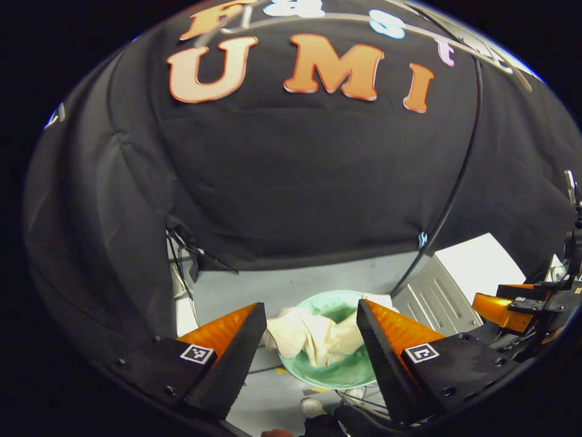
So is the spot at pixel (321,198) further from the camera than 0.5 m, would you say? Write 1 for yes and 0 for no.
1
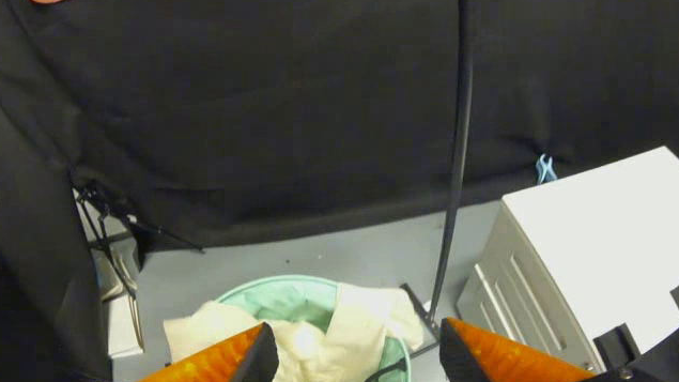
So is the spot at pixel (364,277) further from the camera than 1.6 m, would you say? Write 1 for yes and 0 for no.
0
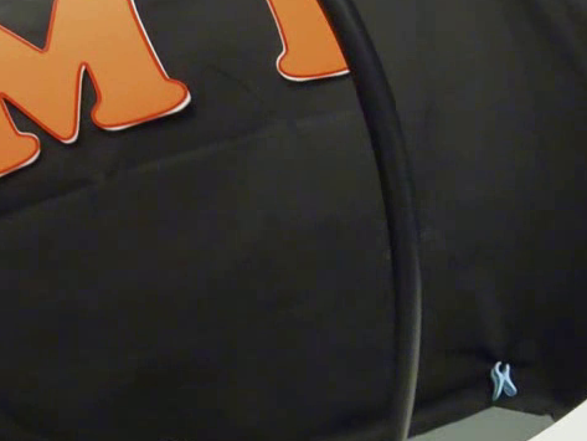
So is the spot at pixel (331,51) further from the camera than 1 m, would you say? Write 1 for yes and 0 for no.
0
